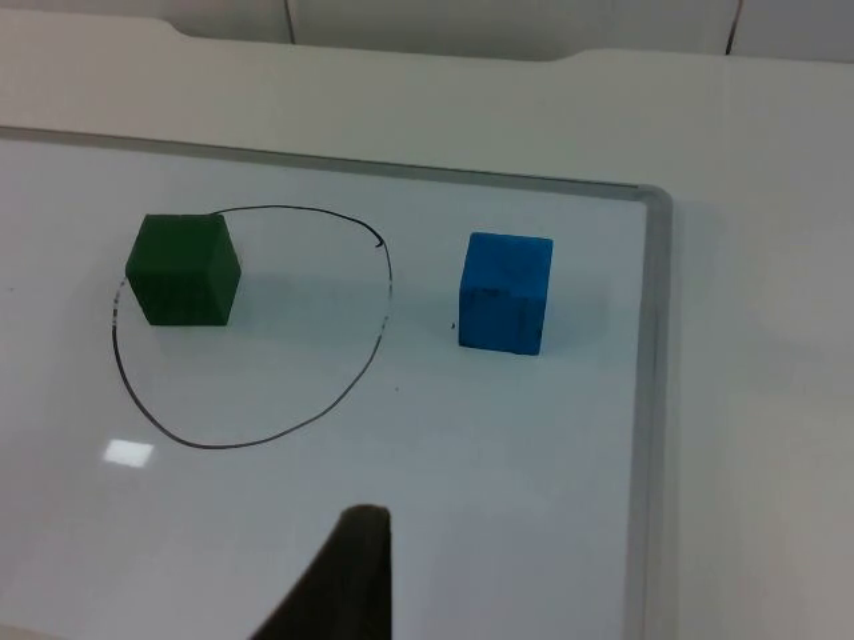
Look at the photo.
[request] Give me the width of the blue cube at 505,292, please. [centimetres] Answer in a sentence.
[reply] The real-world width of the blue cube at 505,292 is close to 4.8 cm.
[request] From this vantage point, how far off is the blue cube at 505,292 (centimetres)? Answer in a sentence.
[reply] Along the camera's viewing axis, the blue cube at 505,292 is 44.1 cm out.
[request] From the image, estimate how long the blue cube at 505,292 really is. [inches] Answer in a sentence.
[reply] Along its longest axis, the blue cube at 505,292 measures 2.7 in.
